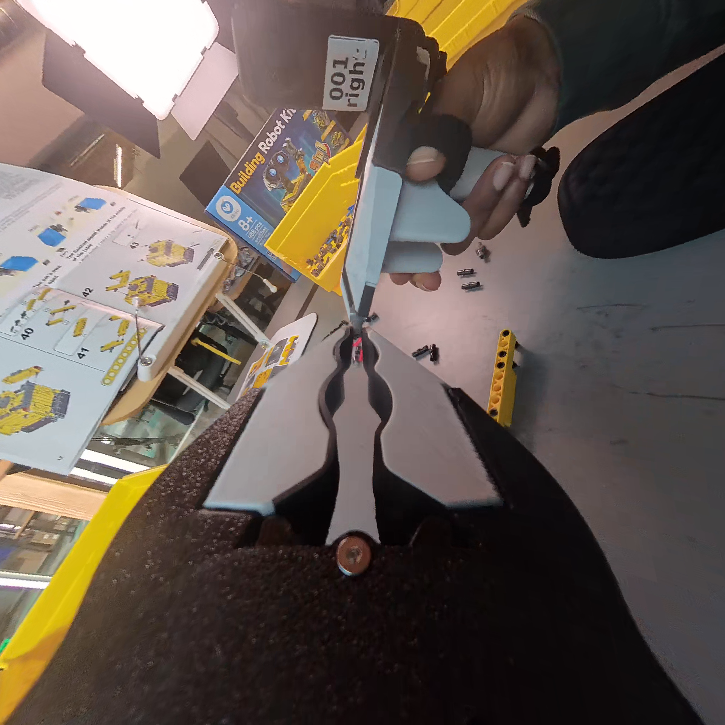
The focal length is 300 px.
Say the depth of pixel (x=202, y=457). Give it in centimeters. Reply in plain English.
The distance between the lens and pixel (x=202, y=457) is 7.4 centimeters.
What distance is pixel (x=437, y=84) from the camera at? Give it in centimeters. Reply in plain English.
From where the picture was taken, pixel (x=437, y=84) is about 16.5 centimeters away.
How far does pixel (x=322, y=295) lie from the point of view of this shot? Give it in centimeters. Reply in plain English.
Pixel (x=322, y=295) sits 53.8 centimeters from the camera.
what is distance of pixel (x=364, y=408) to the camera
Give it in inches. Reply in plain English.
Pixel (x=364, y=408) has a depth from the camera of 11.5 inches.
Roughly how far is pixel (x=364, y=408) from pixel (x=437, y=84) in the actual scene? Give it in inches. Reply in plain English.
The distance from pixel (x=364, y=408) to pixel (x=437, y=84) is 9.3 inches.
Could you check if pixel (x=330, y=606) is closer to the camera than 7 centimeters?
yes
